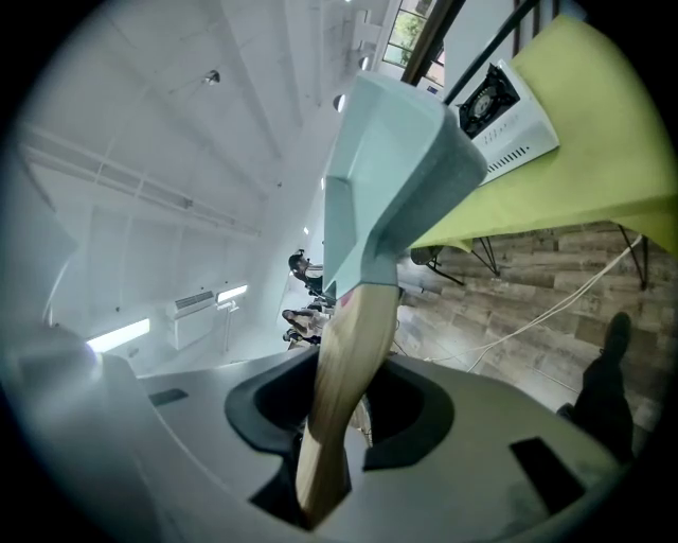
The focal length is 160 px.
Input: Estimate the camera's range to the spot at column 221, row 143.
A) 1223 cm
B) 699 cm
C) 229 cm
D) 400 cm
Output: C
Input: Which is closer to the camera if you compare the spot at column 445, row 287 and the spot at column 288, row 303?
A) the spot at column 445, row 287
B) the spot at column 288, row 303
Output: A
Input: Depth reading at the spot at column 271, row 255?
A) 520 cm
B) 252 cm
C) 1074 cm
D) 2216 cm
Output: A
